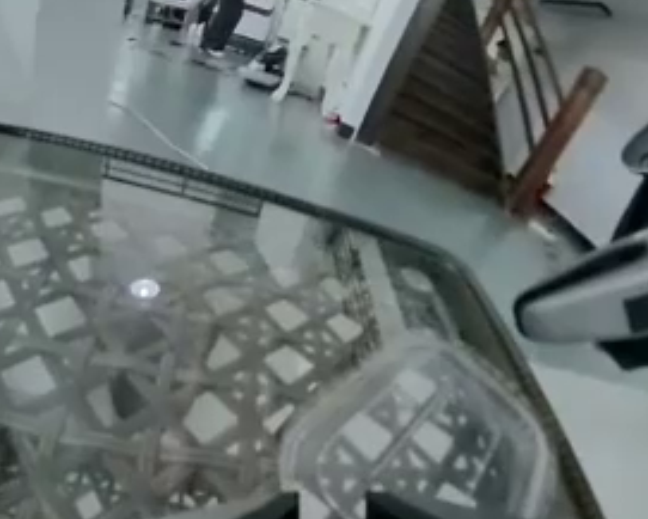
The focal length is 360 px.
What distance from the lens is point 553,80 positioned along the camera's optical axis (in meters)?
3.01

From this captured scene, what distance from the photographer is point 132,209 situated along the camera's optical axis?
0.27m

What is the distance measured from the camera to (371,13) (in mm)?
2471

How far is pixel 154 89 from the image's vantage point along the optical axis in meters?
1.89

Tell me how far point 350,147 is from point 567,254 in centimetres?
210.1

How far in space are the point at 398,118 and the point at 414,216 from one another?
1356mm

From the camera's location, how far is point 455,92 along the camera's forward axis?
3260 millimetres

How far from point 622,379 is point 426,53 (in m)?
3.21

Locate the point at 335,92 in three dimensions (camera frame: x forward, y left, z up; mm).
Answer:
(2641, -90, 1255)

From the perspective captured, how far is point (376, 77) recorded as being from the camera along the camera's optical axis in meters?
2.31

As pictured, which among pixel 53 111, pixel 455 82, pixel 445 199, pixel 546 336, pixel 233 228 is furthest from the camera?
pixel 455 82

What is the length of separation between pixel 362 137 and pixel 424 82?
1137 millimetres

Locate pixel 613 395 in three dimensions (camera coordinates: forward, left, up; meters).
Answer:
(1.219, -1.238, -0.533)

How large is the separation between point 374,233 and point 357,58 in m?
2.57

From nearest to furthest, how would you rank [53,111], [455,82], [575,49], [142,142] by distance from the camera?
[53,111] < [142,142] < [455,82] < [575,49]

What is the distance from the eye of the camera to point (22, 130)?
27.4cm

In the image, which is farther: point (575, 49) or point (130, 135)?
point (575, 49)

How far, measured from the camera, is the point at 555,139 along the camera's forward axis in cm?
271.6

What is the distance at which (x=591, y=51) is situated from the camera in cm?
383.6

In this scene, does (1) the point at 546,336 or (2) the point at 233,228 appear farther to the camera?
(2) the point at 233,228

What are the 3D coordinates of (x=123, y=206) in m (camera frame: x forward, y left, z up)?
(0.264, 0.157, 0.045)

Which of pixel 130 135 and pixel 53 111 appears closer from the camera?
pixel 53 111

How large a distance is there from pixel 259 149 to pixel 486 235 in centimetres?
134.6
